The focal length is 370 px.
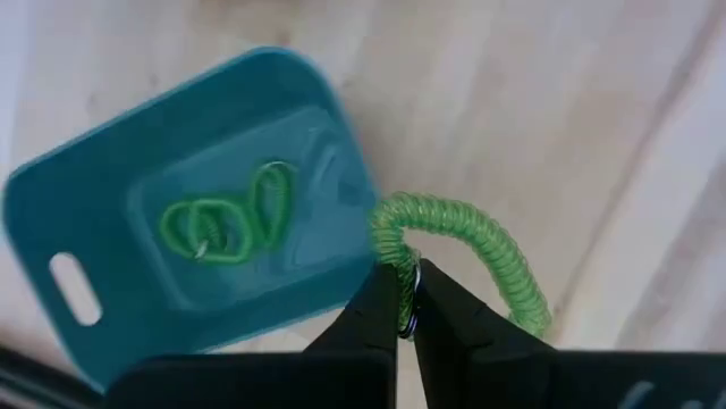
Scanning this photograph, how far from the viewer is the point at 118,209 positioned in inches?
10.48

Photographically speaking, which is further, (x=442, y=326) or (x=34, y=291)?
(x=34, y=291)

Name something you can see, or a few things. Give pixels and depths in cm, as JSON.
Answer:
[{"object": "green spring keychain", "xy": [478, 234], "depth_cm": 9.3}, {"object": "teal bin", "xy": [136, 328], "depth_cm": 24.9}]

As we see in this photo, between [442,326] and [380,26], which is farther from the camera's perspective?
[380,26]

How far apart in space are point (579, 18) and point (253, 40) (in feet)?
0.68

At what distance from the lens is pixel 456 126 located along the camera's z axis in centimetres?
24.1

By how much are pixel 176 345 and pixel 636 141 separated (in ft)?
1.10

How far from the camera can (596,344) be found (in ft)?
0.83

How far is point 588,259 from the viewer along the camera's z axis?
244mm

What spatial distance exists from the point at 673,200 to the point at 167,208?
13.62 inches

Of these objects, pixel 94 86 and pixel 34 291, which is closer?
pixel 34 291

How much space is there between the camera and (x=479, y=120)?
23.8 centimetres

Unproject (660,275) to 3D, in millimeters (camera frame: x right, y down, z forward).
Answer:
(195, 45, 240)

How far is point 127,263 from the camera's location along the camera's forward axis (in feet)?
0.86

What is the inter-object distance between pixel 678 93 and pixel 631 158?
0.145 feet

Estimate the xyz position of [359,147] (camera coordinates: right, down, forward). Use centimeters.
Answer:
(-0.5, -4.0, 24.4)

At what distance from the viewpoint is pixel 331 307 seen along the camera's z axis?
22.6 centimetres

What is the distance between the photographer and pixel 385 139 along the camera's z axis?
24.9 centimetres
